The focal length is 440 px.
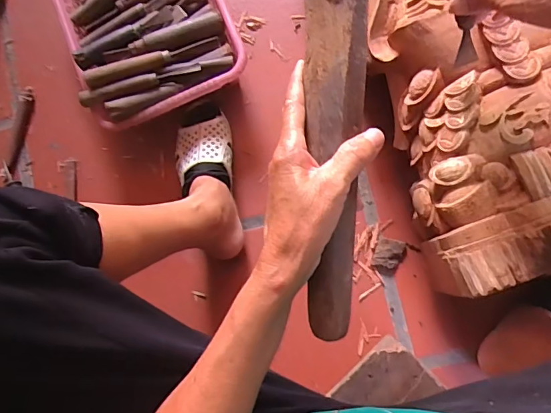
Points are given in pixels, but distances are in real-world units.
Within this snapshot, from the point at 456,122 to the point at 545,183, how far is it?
0.341 ft

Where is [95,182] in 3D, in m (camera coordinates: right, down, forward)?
(-0.287, -0.039, 0.704)

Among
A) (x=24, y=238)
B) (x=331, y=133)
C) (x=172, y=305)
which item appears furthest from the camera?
(x=172, y=305)

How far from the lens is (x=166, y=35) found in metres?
0.61

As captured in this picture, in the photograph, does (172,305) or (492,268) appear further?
(172,305)

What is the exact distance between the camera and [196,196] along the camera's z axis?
1.894 feet

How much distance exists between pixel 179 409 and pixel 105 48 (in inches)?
19.64

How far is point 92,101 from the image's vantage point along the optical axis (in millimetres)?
610

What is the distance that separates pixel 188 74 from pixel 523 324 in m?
0.54

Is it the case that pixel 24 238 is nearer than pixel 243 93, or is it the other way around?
pixel 24 238

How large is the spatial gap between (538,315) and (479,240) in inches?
7.42

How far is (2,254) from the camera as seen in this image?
0.27 m

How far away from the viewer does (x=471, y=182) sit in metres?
0.45

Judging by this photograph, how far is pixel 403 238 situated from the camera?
0.63m

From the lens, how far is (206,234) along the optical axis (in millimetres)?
552

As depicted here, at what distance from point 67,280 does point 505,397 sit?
1.127 ft

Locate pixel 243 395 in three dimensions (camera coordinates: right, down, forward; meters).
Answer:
(-0.024, 0.138, 0.320)

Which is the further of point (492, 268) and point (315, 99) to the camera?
point (492, 268)

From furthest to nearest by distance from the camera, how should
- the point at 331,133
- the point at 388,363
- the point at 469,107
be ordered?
the point at 388,363
the point at 469,107
the point at 331,133

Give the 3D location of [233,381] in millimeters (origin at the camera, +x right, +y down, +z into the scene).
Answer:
(-30, 124, 312)

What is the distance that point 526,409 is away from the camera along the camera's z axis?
324mm

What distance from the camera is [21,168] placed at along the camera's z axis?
0.73 m

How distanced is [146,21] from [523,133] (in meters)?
0.51
